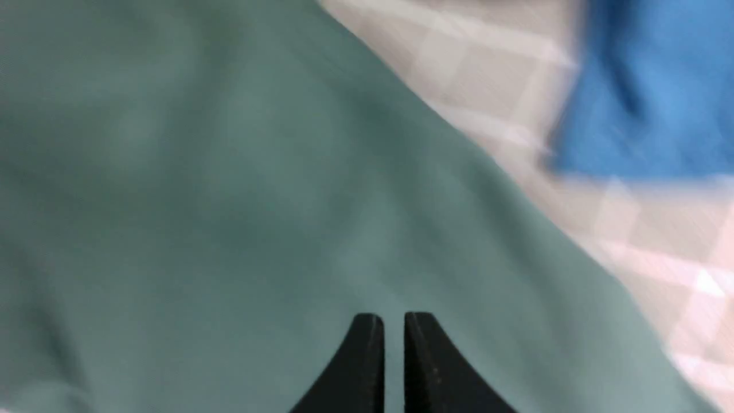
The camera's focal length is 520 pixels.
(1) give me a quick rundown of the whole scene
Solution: A large dark green cloth fills most of the view, with part of a blue cloth at the top right. Both are on a pale checked surface, and two black gripper fingers point in from the bottom. The image is quite blurry.
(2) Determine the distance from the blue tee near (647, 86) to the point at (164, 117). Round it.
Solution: 0.17 m
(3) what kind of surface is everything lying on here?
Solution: A pale pinkish checked surface
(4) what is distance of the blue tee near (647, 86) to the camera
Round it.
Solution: 0.19 m
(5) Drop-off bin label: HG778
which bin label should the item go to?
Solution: It should go to the bin labelled HG778.
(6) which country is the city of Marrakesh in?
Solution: Morocco
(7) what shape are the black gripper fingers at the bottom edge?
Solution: Tapered, like narrow wedges
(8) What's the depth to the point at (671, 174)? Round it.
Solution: 0.20 m
